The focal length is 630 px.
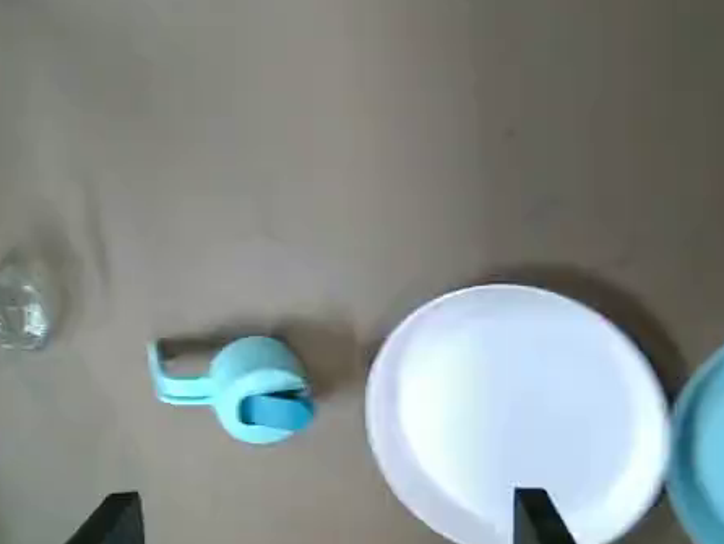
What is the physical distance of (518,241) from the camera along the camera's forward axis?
1.259 feet

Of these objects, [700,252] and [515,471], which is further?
[515,471]

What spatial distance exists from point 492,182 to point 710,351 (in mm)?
158

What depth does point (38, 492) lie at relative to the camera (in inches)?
23.33

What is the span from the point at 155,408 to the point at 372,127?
295 millimetres

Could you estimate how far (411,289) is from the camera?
41.6 centimetres

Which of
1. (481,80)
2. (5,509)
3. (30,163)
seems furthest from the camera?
(5,509)

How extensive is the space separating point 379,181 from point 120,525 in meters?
0.31

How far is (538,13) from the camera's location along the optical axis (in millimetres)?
355

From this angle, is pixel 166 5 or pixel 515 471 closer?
pixel 515 471

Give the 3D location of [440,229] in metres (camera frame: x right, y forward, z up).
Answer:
(0.050, 0.400, 0.027)

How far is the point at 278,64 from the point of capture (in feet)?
1.38

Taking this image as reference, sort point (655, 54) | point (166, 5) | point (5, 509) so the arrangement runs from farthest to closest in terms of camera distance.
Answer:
point (5, 509), point (166, 5), point (655, 54)

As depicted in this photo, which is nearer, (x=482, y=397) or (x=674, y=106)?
(x=674, y=106)

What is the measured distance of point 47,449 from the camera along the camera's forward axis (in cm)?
57.6

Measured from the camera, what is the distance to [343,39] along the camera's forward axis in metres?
0.40

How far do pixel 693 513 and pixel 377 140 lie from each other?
0.30m

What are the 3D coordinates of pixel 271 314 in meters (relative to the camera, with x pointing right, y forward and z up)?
(-0.066, 0.460, -0.031)

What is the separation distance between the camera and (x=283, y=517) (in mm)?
491

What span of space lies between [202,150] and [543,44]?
0.24 meters

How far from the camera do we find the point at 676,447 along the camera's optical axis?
360 mm

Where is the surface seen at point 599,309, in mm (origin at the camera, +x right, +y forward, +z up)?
(142, 374, -22)

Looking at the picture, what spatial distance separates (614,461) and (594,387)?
49mm
